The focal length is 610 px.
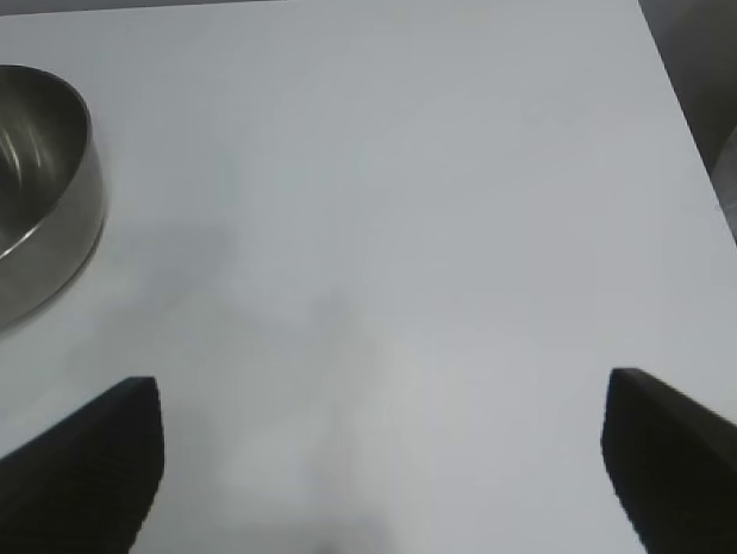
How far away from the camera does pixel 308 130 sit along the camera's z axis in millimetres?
491

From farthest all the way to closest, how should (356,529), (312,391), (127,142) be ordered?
(127,142) > (312,391) > (356,529)

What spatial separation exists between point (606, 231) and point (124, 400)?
0.379m

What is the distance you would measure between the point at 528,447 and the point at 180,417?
0.634ft

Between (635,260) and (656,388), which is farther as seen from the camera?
(635,260)

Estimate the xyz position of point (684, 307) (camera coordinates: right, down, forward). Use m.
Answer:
(0.196, 0.019, 0.383)

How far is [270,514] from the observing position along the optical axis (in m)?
0.317

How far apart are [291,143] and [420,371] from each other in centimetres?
22.3

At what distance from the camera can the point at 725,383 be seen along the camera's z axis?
0.352m

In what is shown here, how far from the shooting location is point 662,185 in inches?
17.48

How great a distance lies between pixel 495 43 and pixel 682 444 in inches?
20.49

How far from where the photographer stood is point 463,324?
1.246 ft

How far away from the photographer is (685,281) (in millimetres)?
394

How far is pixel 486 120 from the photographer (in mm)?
491

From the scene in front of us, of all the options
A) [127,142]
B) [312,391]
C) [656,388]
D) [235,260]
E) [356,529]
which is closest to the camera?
[656,388]

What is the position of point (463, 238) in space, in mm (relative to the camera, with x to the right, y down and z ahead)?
(66, -26, 421)

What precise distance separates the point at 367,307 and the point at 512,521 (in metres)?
0.148

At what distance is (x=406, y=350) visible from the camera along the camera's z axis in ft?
1.215

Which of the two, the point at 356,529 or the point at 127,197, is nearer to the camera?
the point at 356,529

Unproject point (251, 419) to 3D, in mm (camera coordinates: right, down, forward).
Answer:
(-66, 80, 347)

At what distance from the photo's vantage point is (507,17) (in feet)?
1.890

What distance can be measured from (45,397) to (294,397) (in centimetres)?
14.4

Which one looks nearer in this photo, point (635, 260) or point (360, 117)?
point (635, 260)
